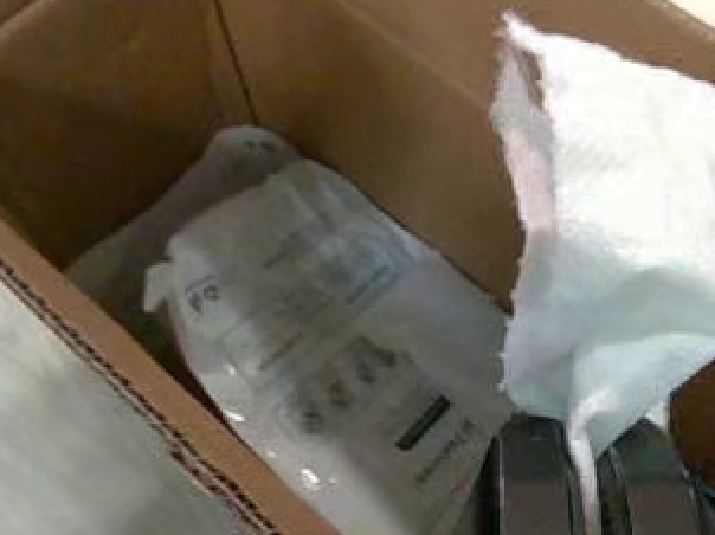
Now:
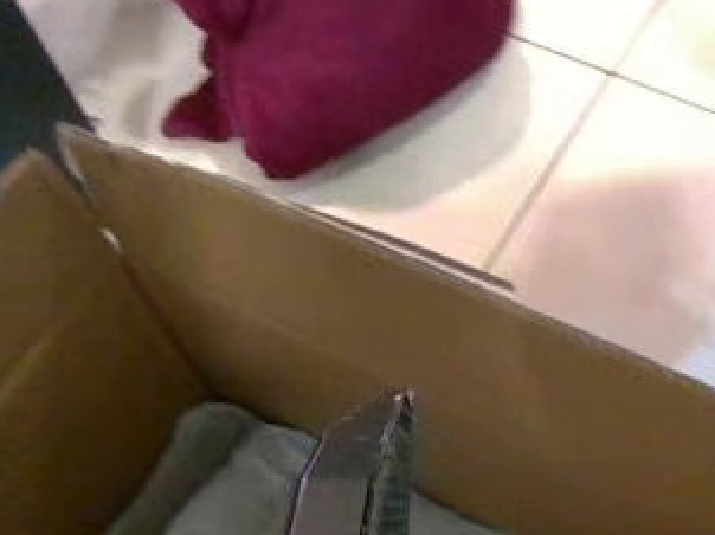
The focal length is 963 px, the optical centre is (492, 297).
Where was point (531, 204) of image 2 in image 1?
hidden
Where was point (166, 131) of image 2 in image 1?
out of view
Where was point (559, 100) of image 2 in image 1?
out of view
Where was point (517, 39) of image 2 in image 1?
out of view
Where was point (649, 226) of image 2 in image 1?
out of view
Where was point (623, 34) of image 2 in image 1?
out of view
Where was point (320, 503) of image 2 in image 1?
on the gripper
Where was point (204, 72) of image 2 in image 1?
out of view
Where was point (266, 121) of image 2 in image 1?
out of view
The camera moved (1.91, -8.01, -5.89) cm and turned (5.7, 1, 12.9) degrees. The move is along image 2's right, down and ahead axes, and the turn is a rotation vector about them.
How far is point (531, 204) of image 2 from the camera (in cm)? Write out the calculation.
In image 1: hidden, so can't triangulate
Estimated depth ≈ 92.8 cm
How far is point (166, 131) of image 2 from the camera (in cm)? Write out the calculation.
In image 1: out of view, so can't triangulate
Estimated depth ≈ 97.2 cm
